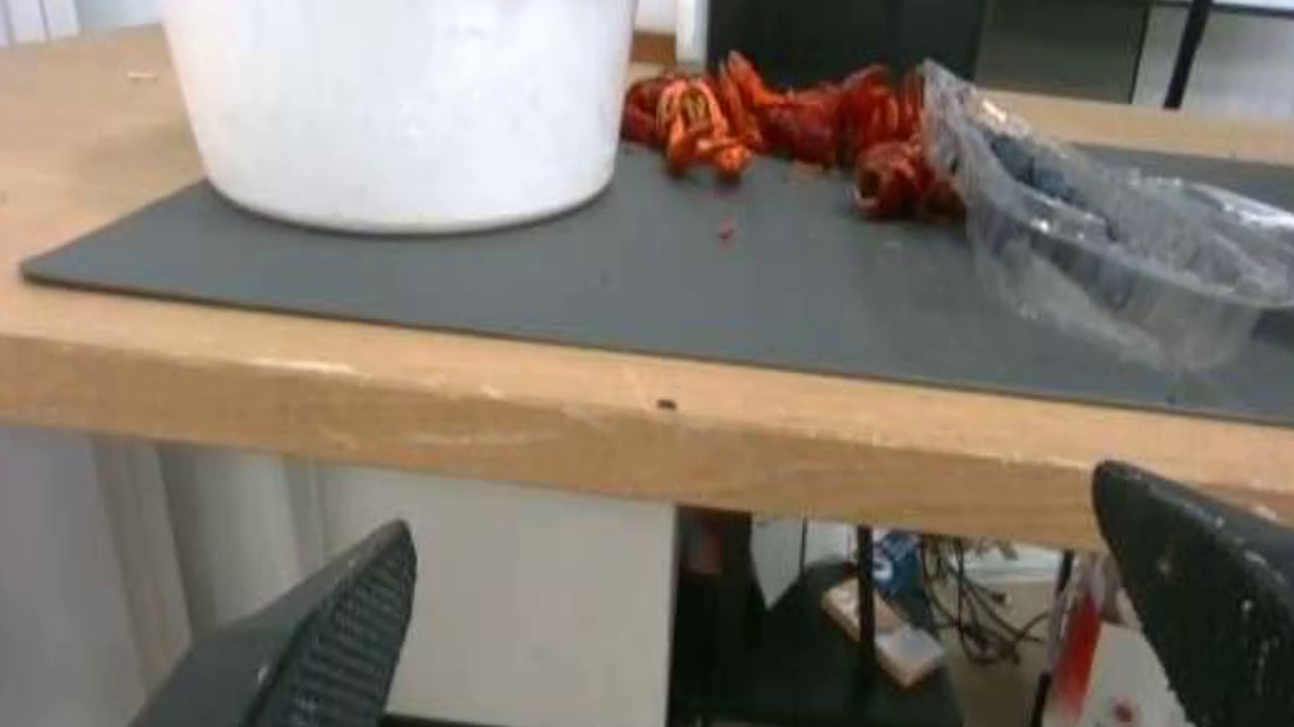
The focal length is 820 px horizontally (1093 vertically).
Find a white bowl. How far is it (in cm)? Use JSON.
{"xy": [386, 52], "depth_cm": 29.3}
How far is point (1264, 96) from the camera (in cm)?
261.2
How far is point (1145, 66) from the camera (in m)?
2.578
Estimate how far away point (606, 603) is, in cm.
109.2
